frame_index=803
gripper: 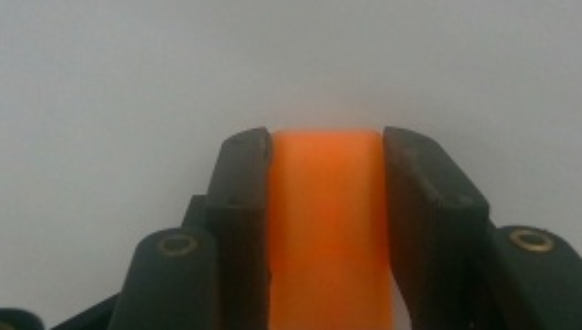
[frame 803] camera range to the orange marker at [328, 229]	9.2 cm
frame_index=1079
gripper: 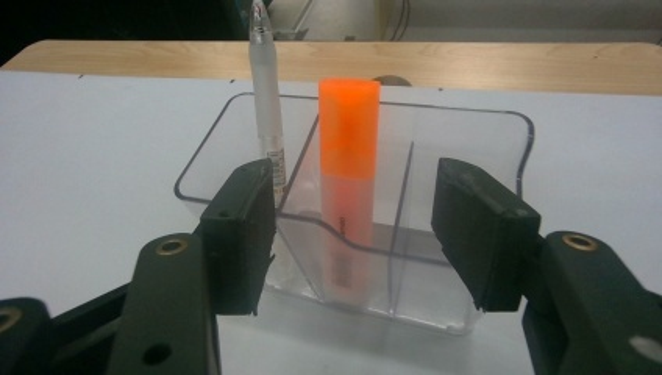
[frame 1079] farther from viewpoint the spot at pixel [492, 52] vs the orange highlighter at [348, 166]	The spot at pixel [492, 52]
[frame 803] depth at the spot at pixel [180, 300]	6.1 cm
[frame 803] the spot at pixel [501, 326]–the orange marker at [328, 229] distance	3.4 cm
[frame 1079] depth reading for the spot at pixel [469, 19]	147.9 cm
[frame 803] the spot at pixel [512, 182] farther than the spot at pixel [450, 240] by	3.8 cm
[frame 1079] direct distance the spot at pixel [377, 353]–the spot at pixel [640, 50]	36.7 cm
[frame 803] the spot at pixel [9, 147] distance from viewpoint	11.9 cm
